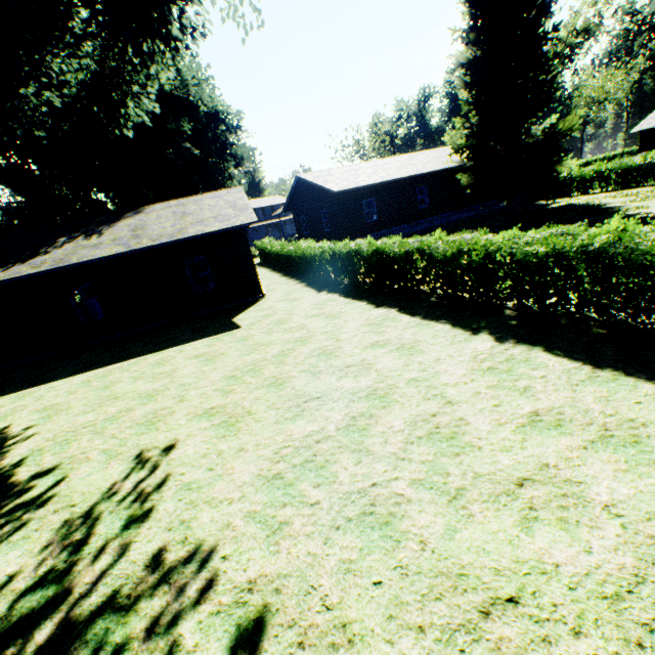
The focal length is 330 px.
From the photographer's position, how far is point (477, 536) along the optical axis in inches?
121

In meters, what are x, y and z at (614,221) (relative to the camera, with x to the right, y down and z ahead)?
(5.14, -1.90, 5.87)

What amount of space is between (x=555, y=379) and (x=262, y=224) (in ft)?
214

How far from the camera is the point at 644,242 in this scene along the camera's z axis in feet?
17.0

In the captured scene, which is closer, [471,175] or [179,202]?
[179,202]

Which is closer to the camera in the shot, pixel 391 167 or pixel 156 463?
pixel 156 463

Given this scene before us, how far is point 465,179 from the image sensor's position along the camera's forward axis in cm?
2430

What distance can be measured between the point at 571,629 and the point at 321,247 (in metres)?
15.0

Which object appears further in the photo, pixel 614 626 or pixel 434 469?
pixel 434 469

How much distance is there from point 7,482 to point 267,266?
85.2ft

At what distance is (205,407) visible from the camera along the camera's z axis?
677 cm

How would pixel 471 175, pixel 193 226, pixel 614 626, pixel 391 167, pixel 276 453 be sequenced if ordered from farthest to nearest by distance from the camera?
pixel 391 167 → pixel 471 175 → pixel 193 226 → pixel 276 453 → pixel 614 626

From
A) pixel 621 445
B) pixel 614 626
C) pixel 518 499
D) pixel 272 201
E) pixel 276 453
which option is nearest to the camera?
pixel 614 626

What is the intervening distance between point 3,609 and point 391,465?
14.7 feet

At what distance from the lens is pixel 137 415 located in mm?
7168

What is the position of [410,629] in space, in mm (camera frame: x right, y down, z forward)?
(646, 2343, 2537)

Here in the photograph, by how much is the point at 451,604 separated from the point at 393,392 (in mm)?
3280

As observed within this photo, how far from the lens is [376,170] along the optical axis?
26.1m

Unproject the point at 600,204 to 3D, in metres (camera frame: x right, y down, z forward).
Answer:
(17.15, -7.75, 20.59)

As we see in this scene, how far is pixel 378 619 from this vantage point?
265 centimetres

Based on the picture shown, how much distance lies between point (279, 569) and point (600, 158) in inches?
3201

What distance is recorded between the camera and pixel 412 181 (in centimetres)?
2566

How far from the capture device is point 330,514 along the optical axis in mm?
3684
